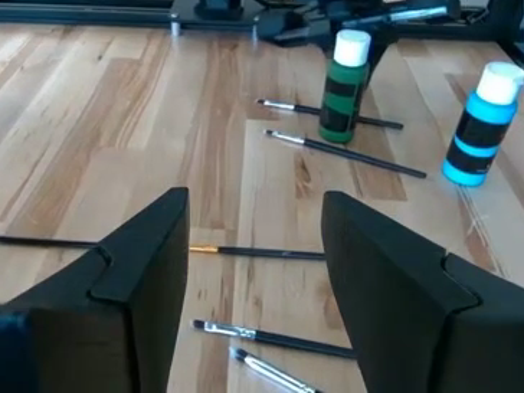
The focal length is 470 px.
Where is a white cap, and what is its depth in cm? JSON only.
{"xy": [351, 41], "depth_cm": 37.4}
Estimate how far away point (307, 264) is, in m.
0.318
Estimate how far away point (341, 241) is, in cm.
9.0
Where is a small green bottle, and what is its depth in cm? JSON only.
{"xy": [349, 69], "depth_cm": 38.3}
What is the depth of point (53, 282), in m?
0.065
